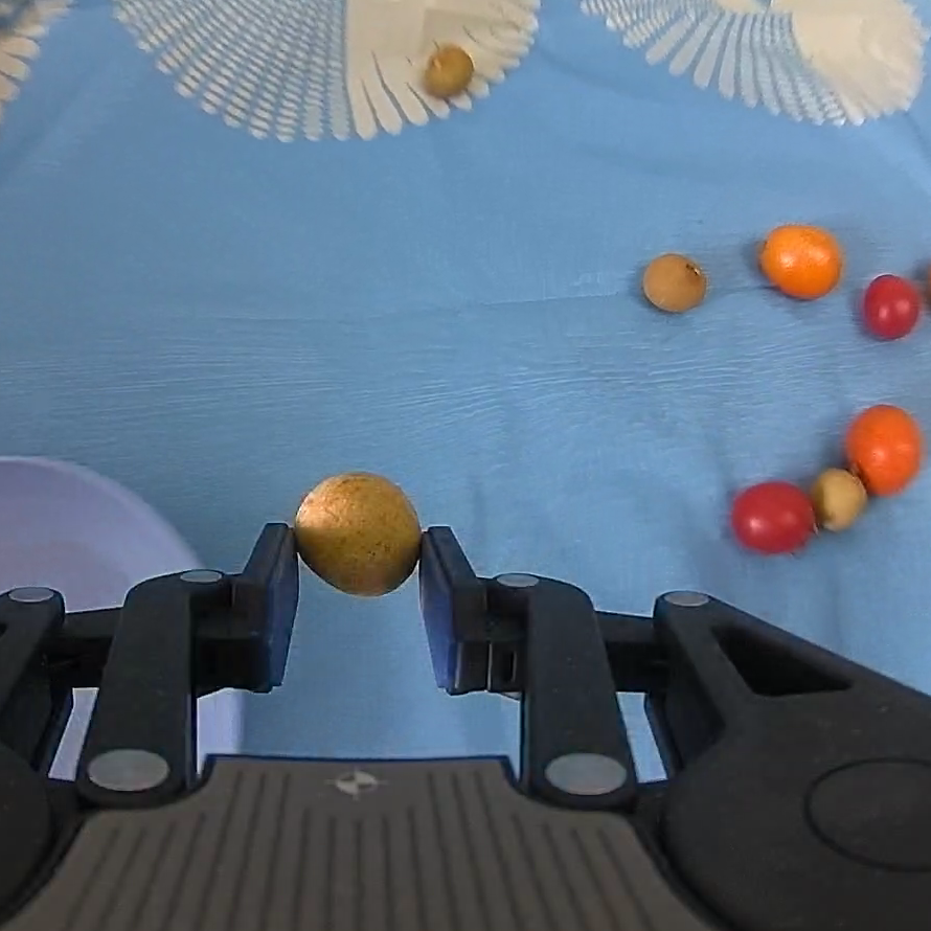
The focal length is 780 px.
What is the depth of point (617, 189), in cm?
36.0
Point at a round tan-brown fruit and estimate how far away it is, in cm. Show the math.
Location: (356, 534)
Edges: (317, 576), (402, 491)
Apparent size = sqrt((402 - 317)**2 + (576 - 491)**2) = 120 px
Physical size ~ 2.1 cm
Depth = focal length * physical size / apparent size = 780 * 2.1 / 120 = 13.7 cm
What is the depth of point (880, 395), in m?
0.29
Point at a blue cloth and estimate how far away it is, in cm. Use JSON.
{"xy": [280, 307], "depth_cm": 33.7}
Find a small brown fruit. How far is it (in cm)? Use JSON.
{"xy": [675, 284], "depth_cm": 31.4}
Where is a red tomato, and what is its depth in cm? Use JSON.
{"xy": [889, 307], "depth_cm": 30.0}
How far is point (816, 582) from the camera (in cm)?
25.7
